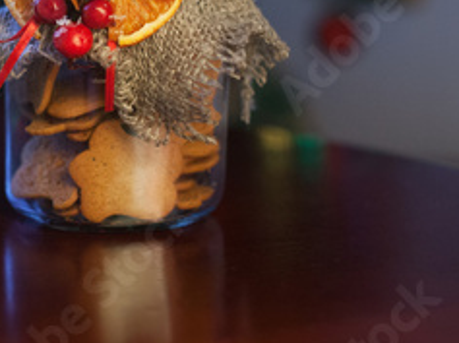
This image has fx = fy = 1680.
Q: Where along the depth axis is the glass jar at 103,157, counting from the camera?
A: About 750 millimeters
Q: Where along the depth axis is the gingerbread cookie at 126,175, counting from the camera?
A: About 751 millimeters
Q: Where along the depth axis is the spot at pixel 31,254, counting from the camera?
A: About 737 millimeters
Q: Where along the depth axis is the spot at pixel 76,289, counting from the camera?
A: About 695 millimeters
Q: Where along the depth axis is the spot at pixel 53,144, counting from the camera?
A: About 765 millimeters
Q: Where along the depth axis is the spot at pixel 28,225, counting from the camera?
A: About 778 millimeters
